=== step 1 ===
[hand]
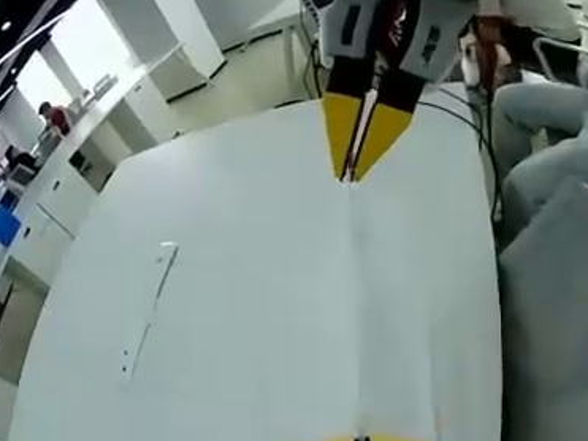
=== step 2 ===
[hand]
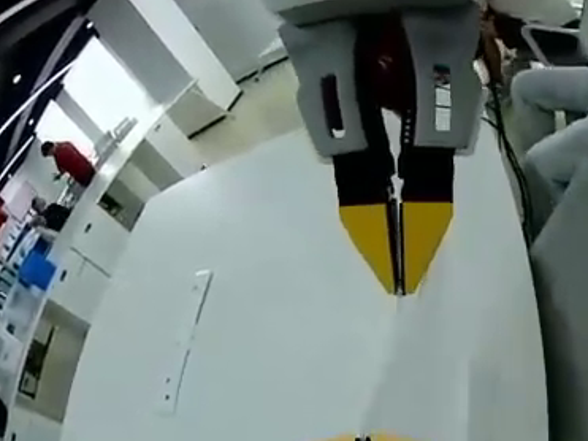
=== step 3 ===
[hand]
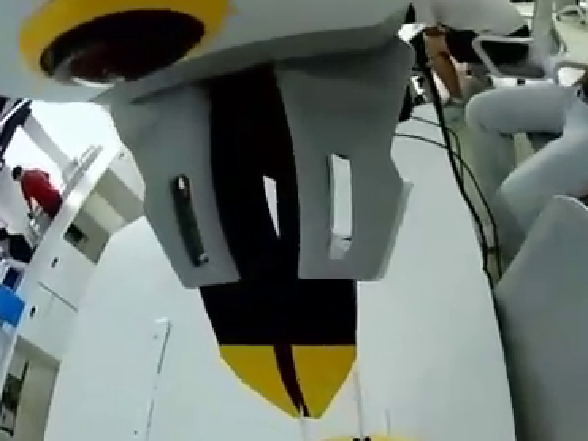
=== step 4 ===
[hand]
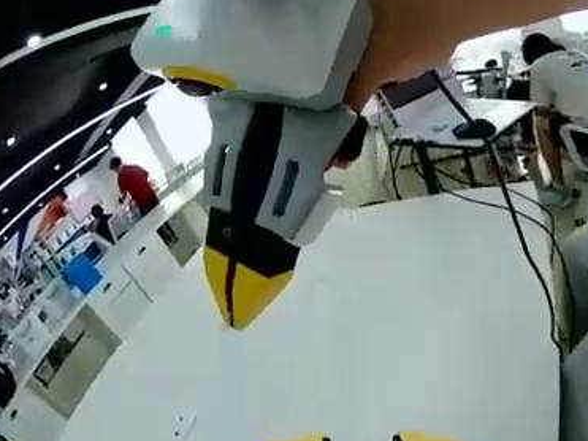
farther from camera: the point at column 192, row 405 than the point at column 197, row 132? No.
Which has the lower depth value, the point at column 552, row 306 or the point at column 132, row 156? I'd say the point at column 552, row 306.
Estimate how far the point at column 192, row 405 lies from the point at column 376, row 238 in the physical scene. 528 millimeters
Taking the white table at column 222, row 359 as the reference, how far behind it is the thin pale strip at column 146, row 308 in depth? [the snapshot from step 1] Depth difference is 139 millimeters.
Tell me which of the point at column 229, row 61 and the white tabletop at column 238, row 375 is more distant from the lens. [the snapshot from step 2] That would be the point at column 229, row 61.
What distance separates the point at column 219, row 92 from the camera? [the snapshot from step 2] Roughly 4179 millimeters.
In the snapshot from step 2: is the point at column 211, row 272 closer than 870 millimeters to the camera Yes.
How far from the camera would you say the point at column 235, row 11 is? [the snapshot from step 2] Depth: 4072 millimeters.
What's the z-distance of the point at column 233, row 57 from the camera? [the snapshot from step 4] About 91 millimeters.
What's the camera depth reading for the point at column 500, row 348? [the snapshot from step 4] 351 millimeters.
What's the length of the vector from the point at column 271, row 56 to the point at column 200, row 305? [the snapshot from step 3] Best guess: 597 millimeters.
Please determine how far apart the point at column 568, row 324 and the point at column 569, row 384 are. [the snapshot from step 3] Around 59 millimeters.
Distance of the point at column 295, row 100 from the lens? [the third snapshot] Approximately 77 millimeters.
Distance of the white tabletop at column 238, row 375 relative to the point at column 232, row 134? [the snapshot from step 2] I'd say 3332 millimeters.
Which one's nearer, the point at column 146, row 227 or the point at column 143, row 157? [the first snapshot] The point at column 146, row 227 is the nearer one.
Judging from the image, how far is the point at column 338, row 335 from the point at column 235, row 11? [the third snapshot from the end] My estimate is 4911 millimeters.
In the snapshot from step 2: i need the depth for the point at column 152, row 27 The depth is 3364 millimeters.
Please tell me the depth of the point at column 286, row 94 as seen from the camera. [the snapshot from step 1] Roughly 2710 millimeters.
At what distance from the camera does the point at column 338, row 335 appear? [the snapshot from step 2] The depth is 424 millimeters.
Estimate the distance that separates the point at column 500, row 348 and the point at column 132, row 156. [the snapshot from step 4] My estimate is 7047 millimeters.
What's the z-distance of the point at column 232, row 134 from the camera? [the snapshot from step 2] Somewhere near 3534 millimeters.
